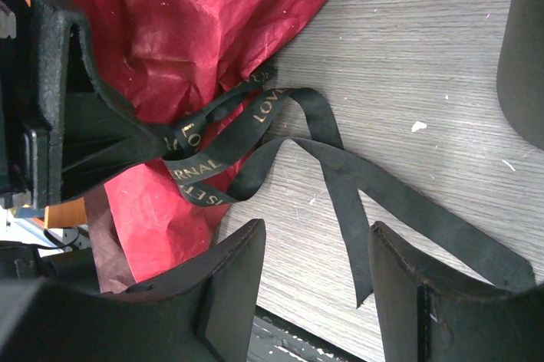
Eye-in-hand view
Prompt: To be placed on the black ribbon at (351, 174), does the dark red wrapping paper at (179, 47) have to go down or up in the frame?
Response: Down.

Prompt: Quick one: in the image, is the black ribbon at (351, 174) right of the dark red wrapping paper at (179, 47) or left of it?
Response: Right.

